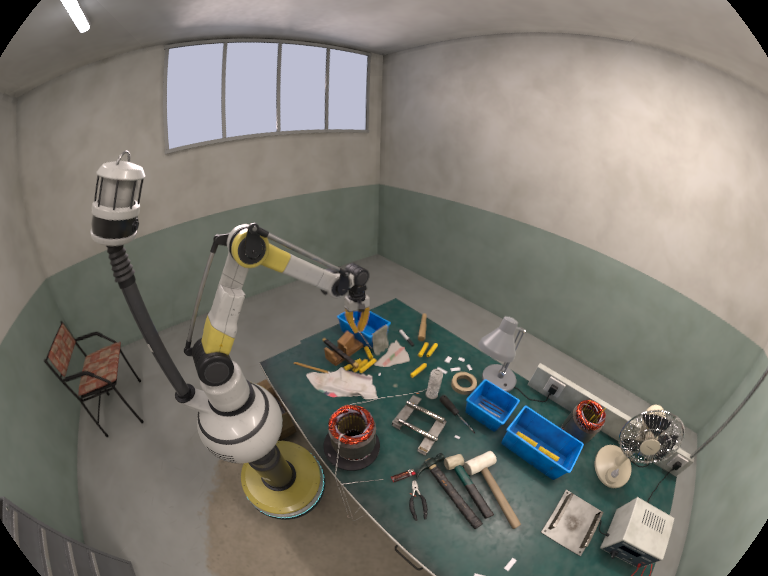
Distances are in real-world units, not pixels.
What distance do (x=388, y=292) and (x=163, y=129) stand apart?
3.071 m

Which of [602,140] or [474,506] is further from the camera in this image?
[602,140]

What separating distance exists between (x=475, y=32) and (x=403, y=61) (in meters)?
1.102

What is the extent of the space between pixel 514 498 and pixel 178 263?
10.569ft

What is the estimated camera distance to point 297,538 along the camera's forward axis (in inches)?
38.28

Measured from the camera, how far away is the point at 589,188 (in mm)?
1676

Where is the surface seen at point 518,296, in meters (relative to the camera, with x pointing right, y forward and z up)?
(1.398, 2.570, -0.088)

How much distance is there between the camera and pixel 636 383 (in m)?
1.669

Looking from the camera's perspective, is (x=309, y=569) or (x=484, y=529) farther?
(x=309, y=569)

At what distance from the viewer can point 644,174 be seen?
1249 mm

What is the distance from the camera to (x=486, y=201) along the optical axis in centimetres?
251.5

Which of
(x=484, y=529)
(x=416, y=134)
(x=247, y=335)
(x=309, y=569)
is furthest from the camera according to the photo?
(x=416, y=134)

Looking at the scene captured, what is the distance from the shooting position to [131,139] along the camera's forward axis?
1.421 metres

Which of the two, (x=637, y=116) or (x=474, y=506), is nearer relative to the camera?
(x=474, y=506)

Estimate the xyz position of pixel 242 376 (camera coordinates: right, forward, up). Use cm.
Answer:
(-45.6, 75.7, -28.5)

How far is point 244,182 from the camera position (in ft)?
8.008

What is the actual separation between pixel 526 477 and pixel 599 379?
2.016 meters

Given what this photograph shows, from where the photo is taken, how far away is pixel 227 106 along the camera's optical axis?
192.9cm

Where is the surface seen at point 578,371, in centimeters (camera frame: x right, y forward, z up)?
(188.6, 205.9, -81.0)

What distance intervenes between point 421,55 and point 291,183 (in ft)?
7.176

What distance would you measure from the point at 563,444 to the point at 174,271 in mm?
3366

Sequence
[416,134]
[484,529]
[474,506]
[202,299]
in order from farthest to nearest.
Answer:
[416,134] → [202,299] → [474,506] → [484,529]

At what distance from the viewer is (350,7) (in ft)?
4.487
